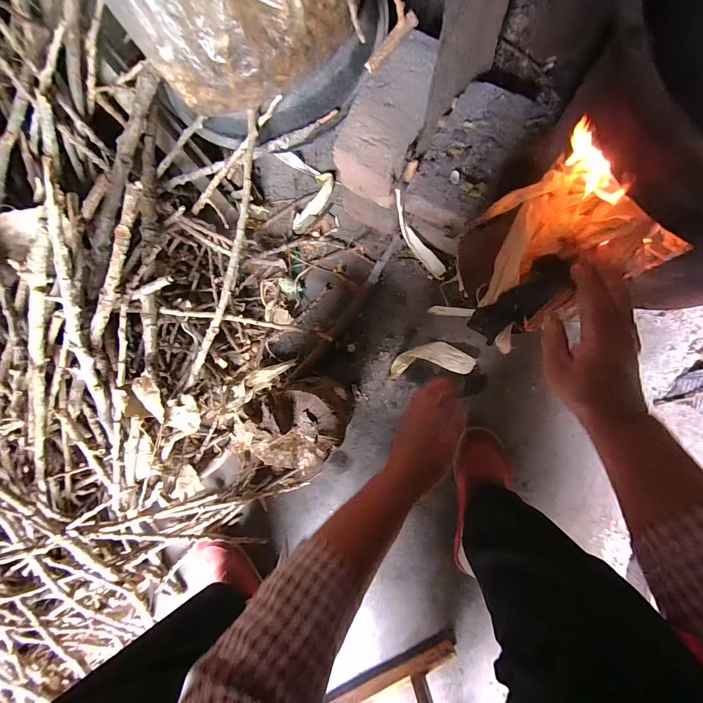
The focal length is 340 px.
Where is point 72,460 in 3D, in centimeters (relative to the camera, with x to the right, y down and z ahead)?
(-46.0, 17.9, 56.4)

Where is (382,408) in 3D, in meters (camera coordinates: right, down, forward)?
(0.058, 0.108, 0.648)

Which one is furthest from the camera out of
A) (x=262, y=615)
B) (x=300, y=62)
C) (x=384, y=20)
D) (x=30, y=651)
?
(x=30, y=651)

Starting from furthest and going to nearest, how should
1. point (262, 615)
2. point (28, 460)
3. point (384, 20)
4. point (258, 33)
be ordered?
point (384, 20) > point (28, 460) > point (258, 33) > point (262, 615)

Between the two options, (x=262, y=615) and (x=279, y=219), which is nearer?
(x=262, y=615)

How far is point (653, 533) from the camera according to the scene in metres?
0.279

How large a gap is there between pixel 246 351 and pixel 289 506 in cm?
30.7

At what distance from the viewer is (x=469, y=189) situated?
1.747 feet

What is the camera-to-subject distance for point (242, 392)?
25.17 inches

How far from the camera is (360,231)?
2.278ft

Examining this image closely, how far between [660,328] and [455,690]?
0.722 meters

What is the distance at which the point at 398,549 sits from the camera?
2.068 ft

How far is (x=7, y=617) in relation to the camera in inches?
22.65

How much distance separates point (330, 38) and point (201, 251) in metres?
0.413

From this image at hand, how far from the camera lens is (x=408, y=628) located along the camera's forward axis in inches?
24.01

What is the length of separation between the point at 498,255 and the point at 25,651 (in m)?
1.034

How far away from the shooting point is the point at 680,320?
60.0 centimetres

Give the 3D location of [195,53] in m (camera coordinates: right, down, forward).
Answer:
(-0.176, -0.336, 0.385)

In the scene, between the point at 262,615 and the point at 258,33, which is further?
the point at 258,33

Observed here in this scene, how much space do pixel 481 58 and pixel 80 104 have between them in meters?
0.644

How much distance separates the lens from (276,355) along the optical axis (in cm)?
68.3

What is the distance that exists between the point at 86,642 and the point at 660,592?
0.917 metres
